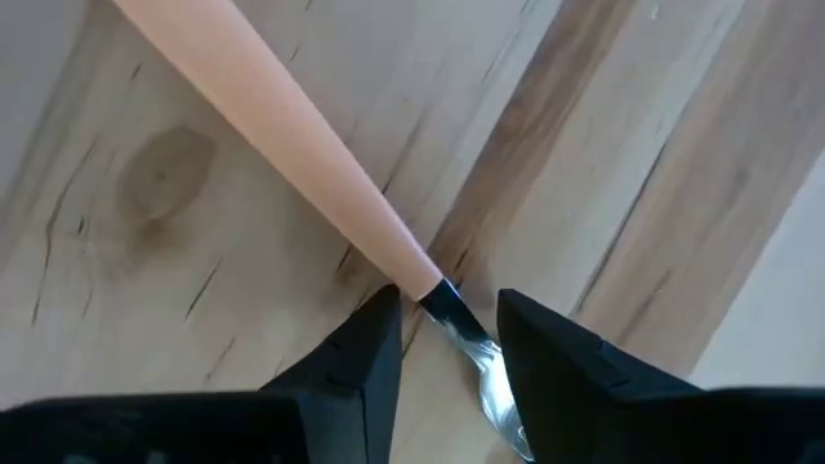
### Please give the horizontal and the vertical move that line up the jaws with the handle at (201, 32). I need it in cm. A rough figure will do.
left 5 and up 6

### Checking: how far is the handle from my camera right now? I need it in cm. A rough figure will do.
8

